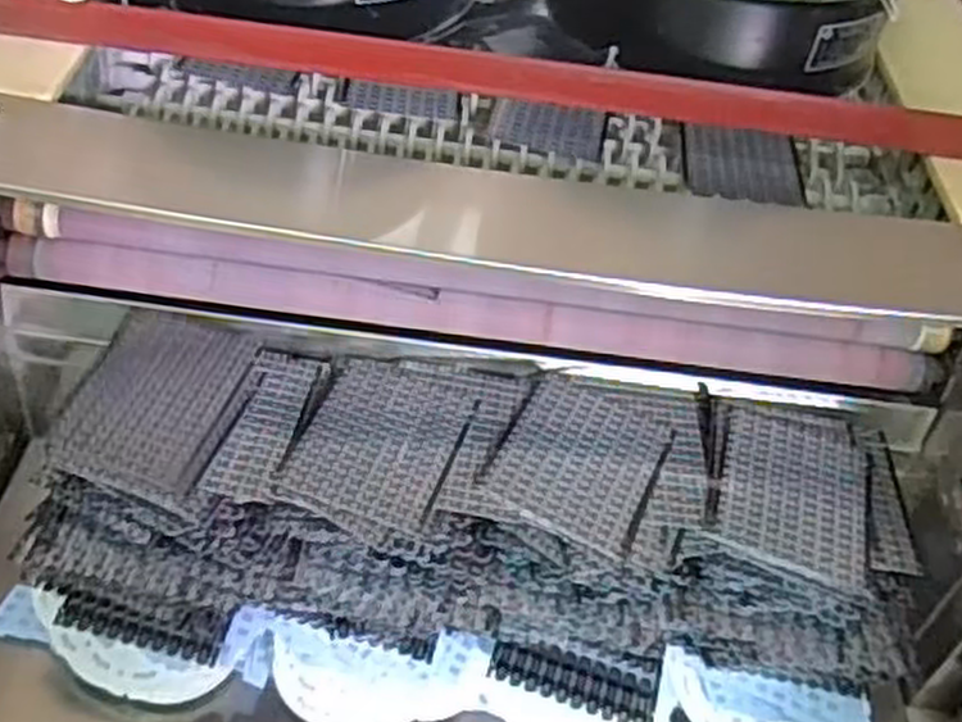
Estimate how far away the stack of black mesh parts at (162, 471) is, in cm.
69.2
